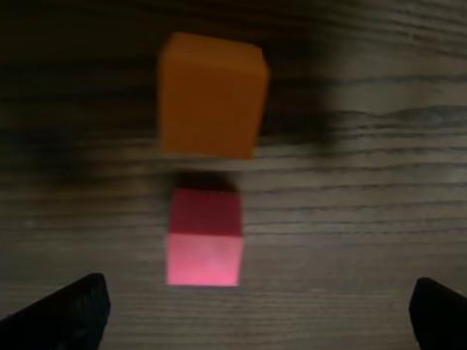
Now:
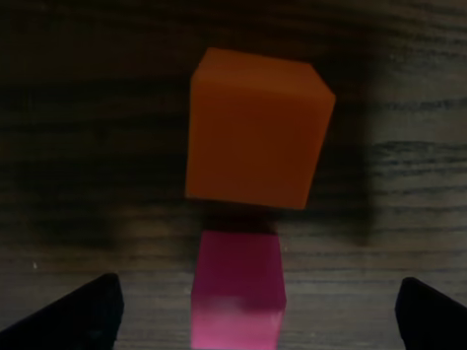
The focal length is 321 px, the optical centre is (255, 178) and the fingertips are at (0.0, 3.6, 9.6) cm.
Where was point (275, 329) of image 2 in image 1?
[236, 263]
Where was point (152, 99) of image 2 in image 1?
[129, 73]
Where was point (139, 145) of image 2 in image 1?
[119, 112]
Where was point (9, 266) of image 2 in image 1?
[8, 223]
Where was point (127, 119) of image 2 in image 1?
[109, 91]
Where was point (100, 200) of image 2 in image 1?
[89, 161]
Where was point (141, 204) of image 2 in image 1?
[123, 165]
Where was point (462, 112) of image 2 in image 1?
[384, 87]
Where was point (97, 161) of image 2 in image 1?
[85, 126]
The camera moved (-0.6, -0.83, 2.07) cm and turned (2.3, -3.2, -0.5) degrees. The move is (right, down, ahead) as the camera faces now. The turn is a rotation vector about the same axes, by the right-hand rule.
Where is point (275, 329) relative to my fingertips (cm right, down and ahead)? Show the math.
In image 1: (236, 263)
Lens distortion: small
With the camera's turn undone = (236, 263) rotated by (-2.3, 3.2, 0.5) degrees = (253, 277)
Disparity in y = 277 - 329 = -52 px
Pixels from centre = 277 - 178 = 99 px
Depth = (focal length * move down - pixels from centre * move ahead) / disparity = (321 * (-0.83) - 99 * 2.07) / (-52) = (-266.43 - 204.93) / (-52) = -471.36 / (-52) = 9.1 cm
Right of the camera = (x - centre x) * depth / focal length = (275 - 255) * 9.1 / 321 = 0.6 cm
Down from the camera = (y - centre y) * depth / focal length = (329 - 178) * 9.1 / 321 = 4.3 cm
Offset = (right, down, depth) - fingertips = (0.6, 4.3, 9.1) - (0.0, 3.6, 9.6) = (0.6, 0.7, -0.5) cm
Between the fingers? yes
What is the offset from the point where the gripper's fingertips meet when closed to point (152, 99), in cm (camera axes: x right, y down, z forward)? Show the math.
In image 1: (129, 73)
Lens distortion: small
With the camera's turn undone = (129, 73) rotated by (-2.3, 3.2, 0.5) degrees = (151, 88)
Disparity in y = 88 - 99 = -11 px
Pixels from centre = 88 - 178 = -90 px
Depth = (focal length * move down - pixels from centre * move ahead) / disparity = (321 * (-0.83) - (-90) * 2.07) / (-11) = (-266.43 - (-186.3)) / (-11) = -80.13 / (-11) = 7.3 cm
Right of the camera = (x - centre x) * depth / focal length = (152 - 255) * 7.3 / 321 = -2.3 cm
Down from the camera = (y - centre y) * depth / focal length = (99 - 178) * 7.3 / 321 = -1.8 cm
Offset = (right, down, depth) - fingertips = (-2.3, -1.8, 7.3) - (0.0, 3.6, 9.6) = (-2.3, -5.4, -2.3) cm
Between the fingers? no
